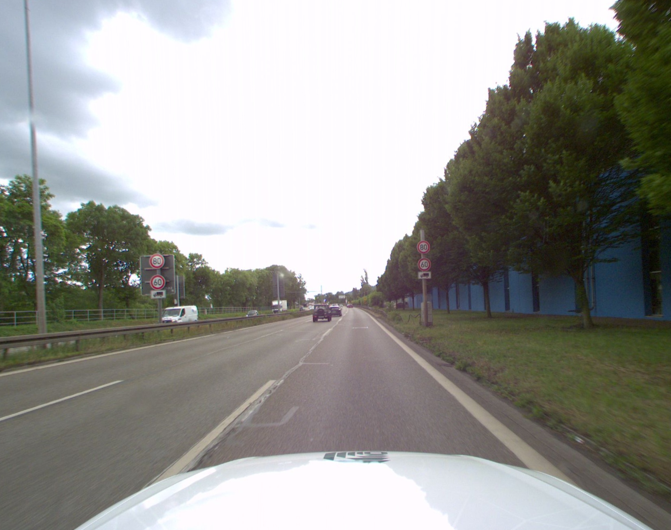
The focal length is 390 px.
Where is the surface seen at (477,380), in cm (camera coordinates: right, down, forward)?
(296, 237, 781)

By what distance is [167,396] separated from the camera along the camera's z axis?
6.65m

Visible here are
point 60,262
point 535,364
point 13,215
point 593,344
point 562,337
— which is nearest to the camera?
point 535,364

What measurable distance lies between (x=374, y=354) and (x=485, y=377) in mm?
4528

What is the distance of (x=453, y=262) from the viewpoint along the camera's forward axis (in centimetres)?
2768

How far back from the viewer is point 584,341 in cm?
1090

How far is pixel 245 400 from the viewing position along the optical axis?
6.33 meters

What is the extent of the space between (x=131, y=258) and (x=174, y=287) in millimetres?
28026

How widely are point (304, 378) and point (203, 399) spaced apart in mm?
2242

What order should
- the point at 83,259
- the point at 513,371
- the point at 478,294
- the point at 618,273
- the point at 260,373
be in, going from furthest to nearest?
the point at 478,294
the point at 83,259
the point at 618,273
the point at 260,373
the point at 513,371

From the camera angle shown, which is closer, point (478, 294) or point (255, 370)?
point (255, 370)

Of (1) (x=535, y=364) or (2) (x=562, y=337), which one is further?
(2) (x=562, y=337)

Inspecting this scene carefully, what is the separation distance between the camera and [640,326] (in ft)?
52.2

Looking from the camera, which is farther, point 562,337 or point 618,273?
point 618,273

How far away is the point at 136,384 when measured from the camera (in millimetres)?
7727

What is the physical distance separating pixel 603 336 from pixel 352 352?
8.26 m

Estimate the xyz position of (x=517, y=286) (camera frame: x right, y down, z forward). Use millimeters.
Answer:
(17213, 2059, 36145)

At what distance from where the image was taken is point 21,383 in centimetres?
811

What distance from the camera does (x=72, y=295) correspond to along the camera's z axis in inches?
1630

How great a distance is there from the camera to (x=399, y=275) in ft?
215

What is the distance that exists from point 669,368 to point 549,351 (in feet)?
9.60

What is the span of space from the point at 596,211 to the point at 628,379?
33.4 ft

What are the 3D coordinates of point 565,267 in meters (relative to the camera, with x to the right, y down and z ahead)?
(9.97, 0.12, 16.60)
